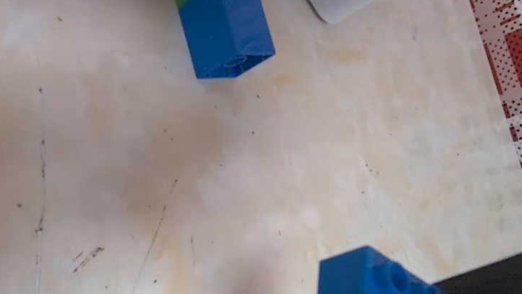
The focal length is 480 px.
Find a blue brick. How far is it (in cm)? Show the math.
Location: (222, 16)
Edges: (187, 38), (265, 16)
Size in pixels = √((265 − 187)² + (38 − 16)²) = 81 px
Real size ≈ 4.2 cm
Depth = focal length × real size ÷ size in pixels = 480 × 4.2 ÷ 81 = 24.9 cm
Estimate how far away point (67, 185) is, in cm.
19.8
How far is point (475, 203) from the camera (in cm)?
47.4
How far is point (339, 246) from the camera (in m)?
0.311
